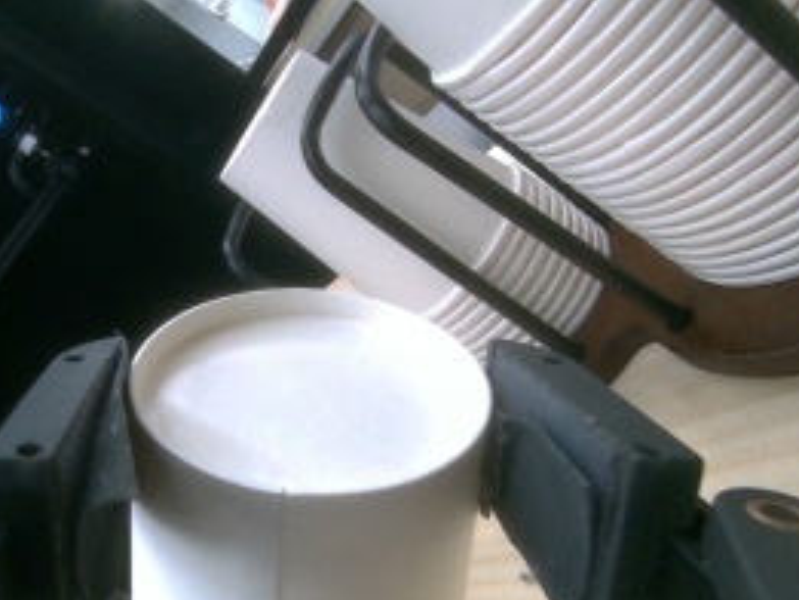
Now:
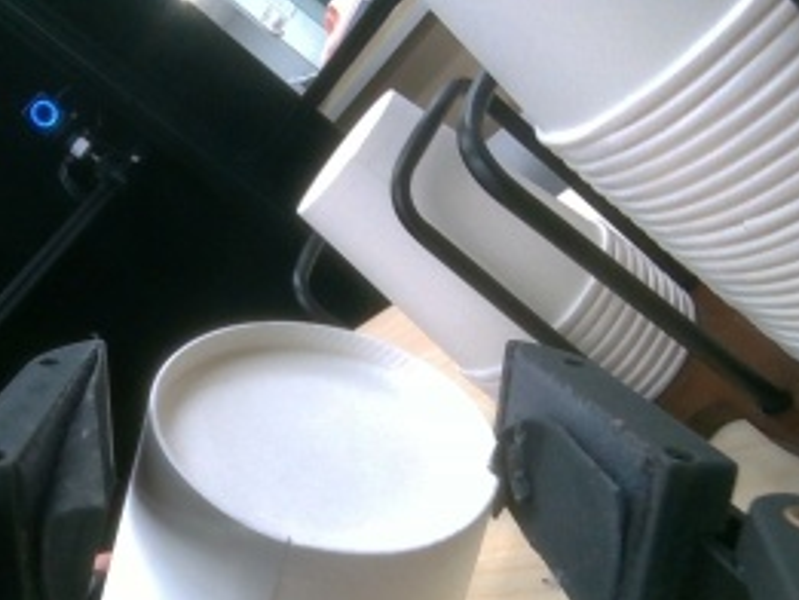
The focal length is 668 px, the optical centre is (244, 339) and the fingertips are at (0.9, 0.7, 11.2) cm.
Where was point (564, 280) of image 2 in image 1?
[480, 223]
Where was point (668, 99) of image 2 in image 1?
[539, 28]
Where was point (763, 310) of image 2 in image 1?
[656, 231]
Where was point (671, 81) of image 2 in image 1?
[539, 8]
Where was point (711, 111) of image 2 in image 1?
[578, 38]
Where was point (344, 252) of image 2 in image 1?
[266, 212]
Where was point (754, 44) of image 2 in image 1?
out of view
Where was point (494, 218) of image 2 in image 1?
[407, 169]
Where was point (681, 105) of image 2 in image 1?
[550, 33]
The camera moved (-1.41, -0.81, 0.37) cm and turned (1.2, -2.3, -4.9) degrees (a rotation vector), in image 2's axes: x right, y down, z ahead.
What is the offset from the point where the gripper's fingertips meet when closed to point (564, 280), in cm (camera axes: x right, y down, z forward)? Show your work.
Match in image 1: (480, 223)
Lens distortion: small
Without the rotation = (480, 223) rotated by (-1.2, 2.3, 4.9) degrees = (518, 258)
Disparity in x = 518 - 564 = -46 px
Pixels from centre = 518 - 244 = 274 px
Depth = (focal length * move right - pixels from centre * move ahead) / disparity = (668 * (-1.41) - 274 * 0.37) / (-46) = (-941.88 - 101.38) / (-46) = -1043.26 / (-46) = 22.7 cm
Right of the camera = (x - centre x) * depth / focal length = (564 - 244) * 22.7 / 668 = 10.9 cm
Down from the camera = (y - centre y) * depth / focal length = (280 - 339) * 22.7 / 668 = -2.0 cm
Offset = (right, down, depth) - fingertips = (10.9, -2.0, 22.7) - (0.9, 0.7, 11.2) = (10.0, -2.7, 11.5) cm
Between the fingers? no
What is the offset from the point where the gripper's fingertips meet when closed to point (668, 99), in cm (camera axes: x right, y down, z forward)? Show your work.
Match in image 1: (539, 28)
Lens distortion: small
Without the rotation = (539, 28) rotated by (-1.2, 2.3, 4.9) degrees = (594, 67)
Disparity in x = 594 - 668 = -74 px
Pixels from centre = 594 - 244 = 350 px
Depth = (focal length * move right - pixels from centre * move ahead) / disparity = (668 * (-1.41) - 350 * 0.37) / (-74) = (-941.88 - 129.5) / (-74) = -1071.38 / (-74) = 14.5 cm
Right of the camera = (x - centre x) * depth / focal length = (668 - 244) * 14.5 / 668 = 9.2 cm
Down from the camera = (y - centre y) * depth / focal length = (99 - 339) * 14.5 / 668 = -5.2 cm
Offset = (right, down, depth) - fingertips = (9.2, -5.2, 14.5) - (0.9, 0.7, 11.2) = (8.3, -5.9, 3.3) cm
Between the fingers? no
